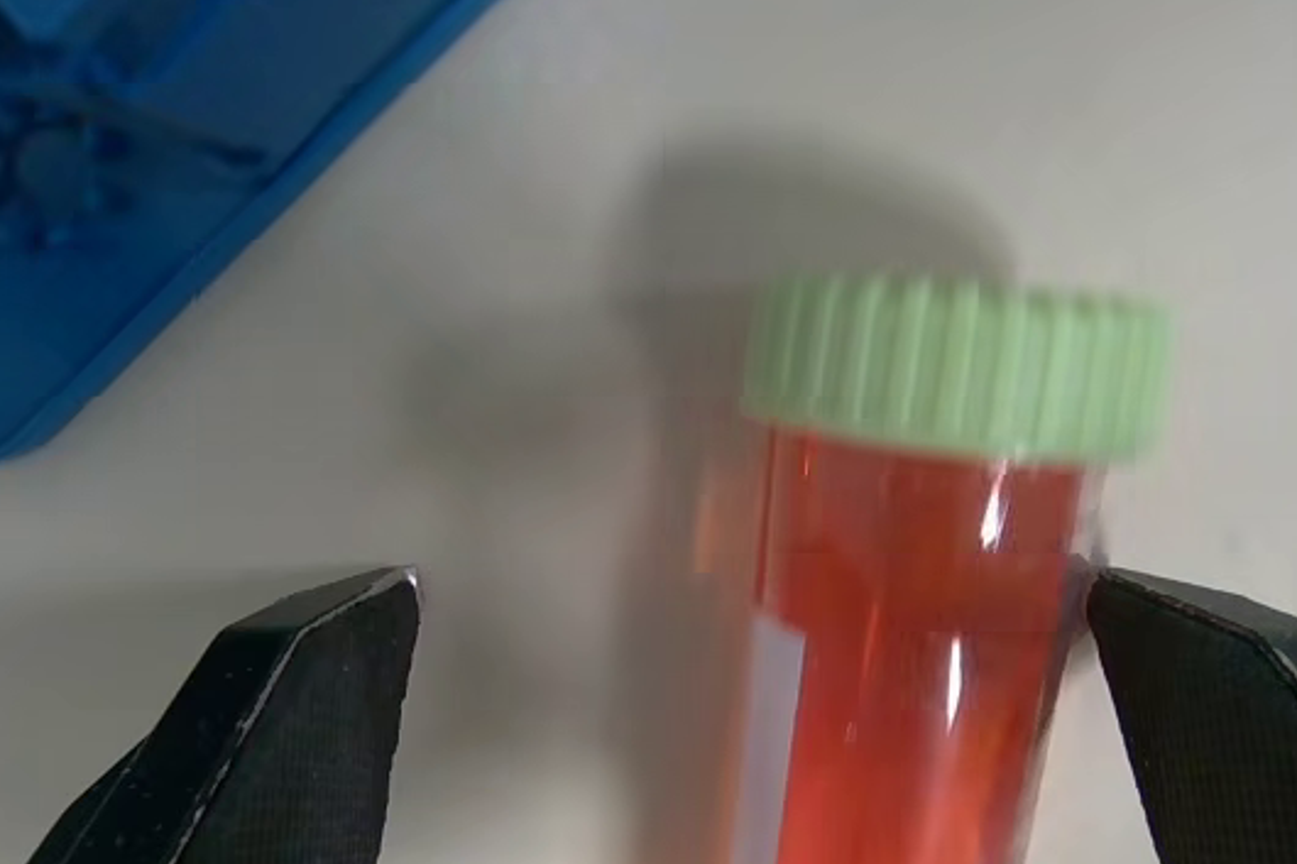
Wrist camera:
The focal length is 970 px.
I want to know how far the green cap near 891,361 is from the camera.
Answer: I'd estimate 7.8 cm.
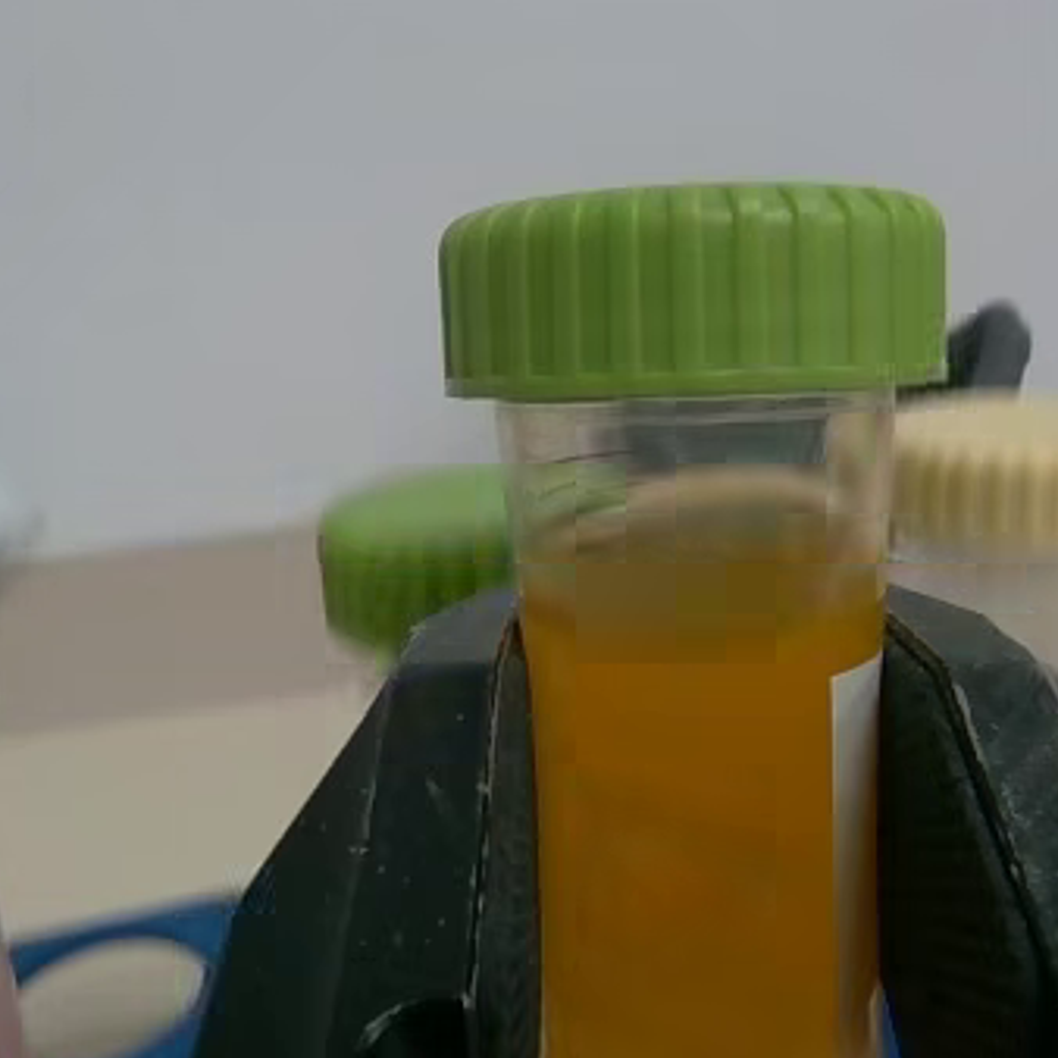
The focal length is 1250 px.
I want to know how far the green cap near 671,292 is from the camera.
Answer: I'd estimate 7.2 cm.
